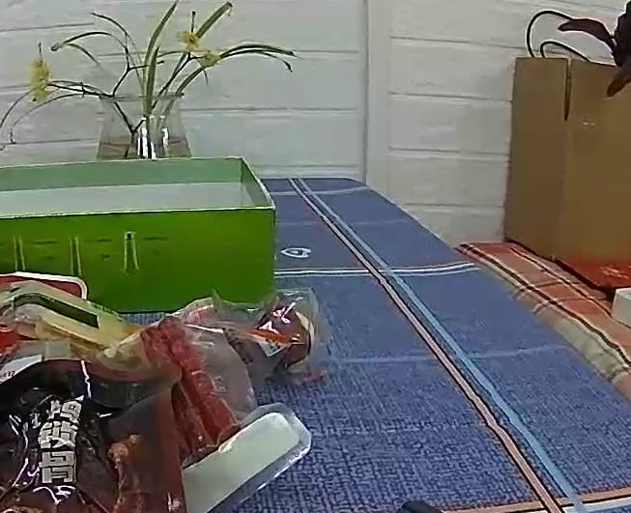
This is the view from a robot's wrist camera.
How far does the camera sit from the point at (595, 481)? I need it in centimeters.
30.2 centimeters

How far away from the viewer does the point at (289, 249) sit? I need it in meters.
0.624 meters

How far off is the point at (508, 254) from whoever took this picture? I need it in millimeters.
913 millimeters

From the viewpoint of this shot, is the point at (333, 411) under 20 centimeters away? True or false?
false

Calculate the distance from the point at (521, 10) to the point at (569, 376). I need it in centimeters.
69.9 centimeters

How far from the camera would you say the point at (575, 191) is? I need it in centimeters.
86.7 centimeters

